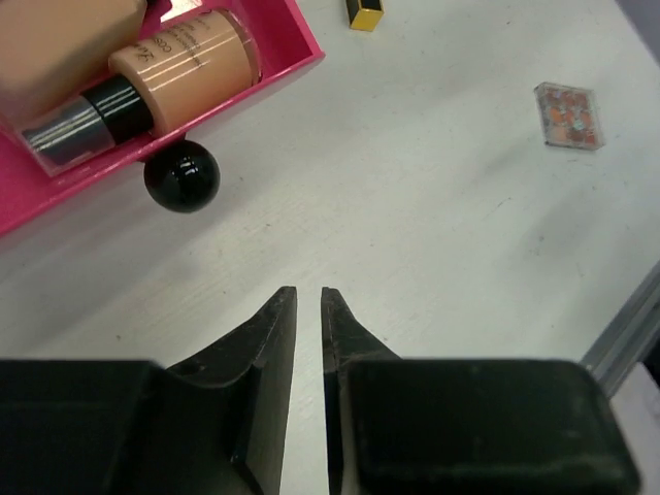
Which object, the spot at [503, 42] or the spot at [95, 123], has more distance to the camera?
The spot at [503, 42] is more distant.
Does the spot at [415, 291] fall at a range of less than 0.2 metres from the camera?
No
I want the one farther from the camera, the spot at [81, 326] or the spot at [381, 25].
The spot at [381, 25] sits farther back.
what is distance of the spot at [558, 163] to the camera
Measure in m. Round it.
Estimated at 0.41 metres.
I need to know: is the spot at [606, 394] over 0.7 metres from the camera?
No
What is the true 3D distance from the spot at [381, 25] to the spot at [81, 326]? Measure in m. Round it.
Somewhere around 0.34 metres.
The spot at [95, 123] to the spot at [503, 42], how far? Measure in m. Round it.
0.42 metres
